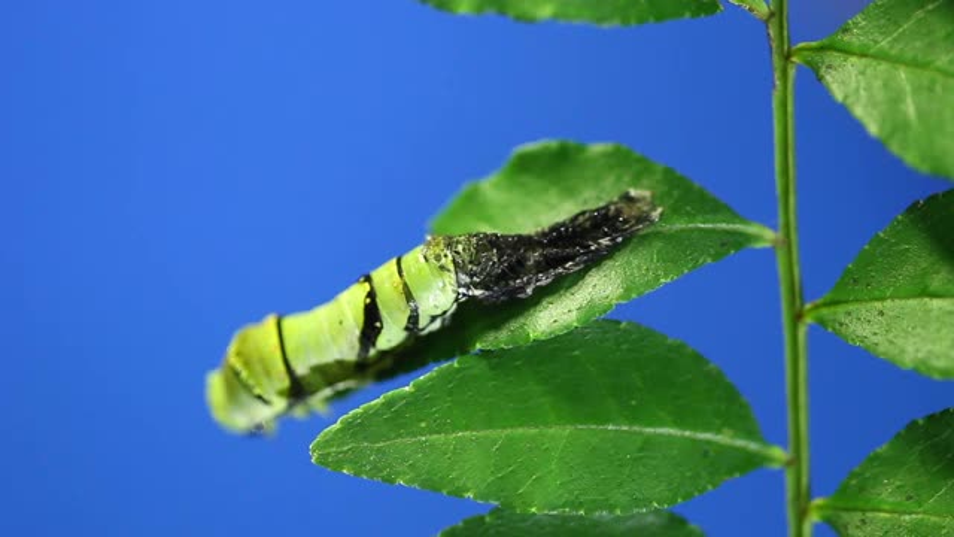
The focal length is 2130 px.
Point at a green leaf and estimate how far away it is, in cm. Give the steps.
Location: (558, 424)
Endpoints: (312, 446), (750, 419)
Size in the image = √((750 − 312)² + (446 − 419)²) = 439 px
Actual size ≈ 3.5 cm
Depth = focal length × actual size / size in the image = 2130 × 3.5 / 439 = 17.0 cm
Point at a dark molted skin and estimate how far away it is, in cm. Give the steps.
Location: (546, 249)
Endpoints: (458, 279), (661, 209)
Size in the image = √((661 − 458)² + (279 − 209)²) = 215 px
Actual size ≈ 1.7 cm
Depth = focal length × actual size / size in the image = 2130 × 1.7 / 215 = 16.8 cm
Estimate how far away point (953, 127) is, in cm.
14.4
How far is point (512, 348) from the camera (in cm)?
17.0
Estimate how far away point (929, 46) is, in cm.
15.1
